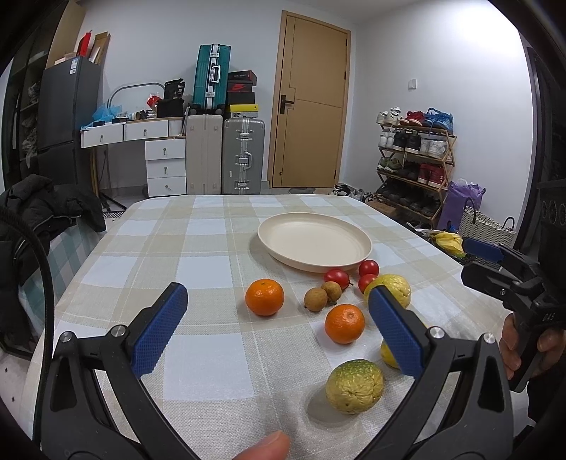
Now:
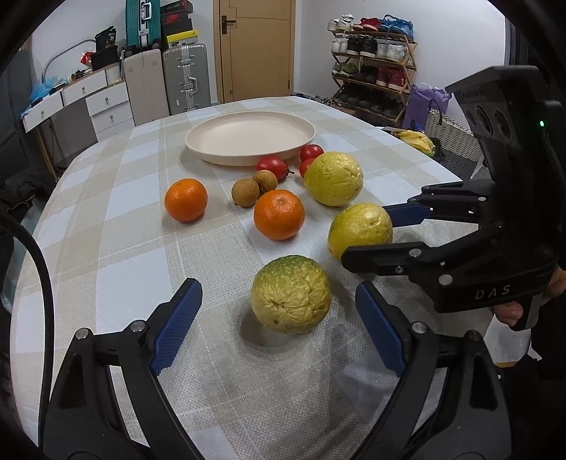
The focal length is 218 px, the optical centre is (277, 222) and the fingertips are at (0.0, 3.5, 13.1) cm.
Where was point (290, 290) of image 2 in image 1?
[362, 384]
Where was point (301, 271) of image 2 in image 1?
[369, 372]
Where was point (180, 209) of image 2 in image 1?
[261, 306]
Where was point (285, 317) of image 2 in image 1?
[355, 402]
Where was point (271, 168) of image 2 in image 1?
[337, 280]
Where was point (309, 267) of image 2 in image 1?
[374, 369]
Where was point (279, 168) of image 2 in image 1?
[343, 280]
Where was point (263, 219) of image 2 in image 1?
[335, 328]
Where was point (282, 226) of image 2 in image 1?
[348, 335]
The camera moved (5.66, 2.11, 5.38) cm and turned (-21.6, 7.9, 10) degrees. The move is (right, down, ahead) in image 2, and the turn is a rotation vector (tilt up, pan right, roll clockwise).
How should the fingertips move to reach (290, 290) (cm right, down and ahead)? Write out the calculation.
Same point in image 1: (362, 384)
Lens distortion: too large to triangulate
Estimated depth ≈ 12.2 cm
Right of the camera = (x − centre x) × depth / focal length = (290 − 277) × 12.2 / 218 = 0.7 cm
Down from the camera = (y − centre y) × depth / focal length = (290 − 222) × 12.2 / 218 = 3.8 cm
Offset = (right, down, depth) − fingertips = (0.7, 3.8, 12.2) − (0.0, 3.5, 13.1) = (0.7, 0.3, -0.9) cm
Between the fingers? yes
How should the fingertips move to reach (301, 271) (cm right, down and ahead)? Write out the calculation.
Same point in image 1: (369, 372)
Lens distortion: too large to triangulate
Estimated depth ≈ 13.0 cm
Right of the camera = (x − centre x) × depth / focal length = (301 − 277) × 13.0 / 218 = 1.4 cm
Down from the camera = (y − centre y) × depth / focal length = (271 − 222) × 13.0 / 218 = 2.9 cm
Offset = (right, down, depth) − fingertips = (1.4, 2.9, 13.0) − (0.0, 3.5, 13.1) = (1.4, -0.6, -0.1) cm
Between the fingers? yes
